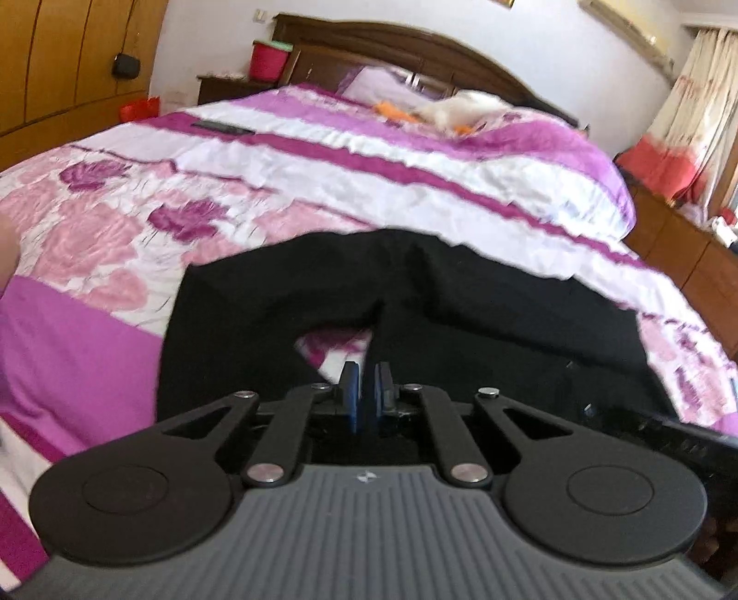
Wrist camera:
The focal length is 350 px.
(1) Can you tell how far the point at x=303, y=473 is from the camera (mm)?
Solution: 60 millimeters.
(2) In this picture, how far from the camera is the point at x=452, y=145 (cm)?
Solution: 119.5 centimeters from the camera.
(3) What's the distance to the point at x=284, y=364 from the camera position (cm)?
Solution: Its depth is about 19.6 centimeters.
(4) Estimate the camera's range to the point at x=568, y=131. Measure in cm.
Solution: Approximately 110.2 centimeters.
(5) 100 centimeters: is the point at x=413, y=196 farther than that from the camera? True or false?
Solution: false
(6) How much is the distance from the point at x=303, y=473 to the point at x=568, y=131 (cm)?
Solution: Roughly 147.7 centimeters.
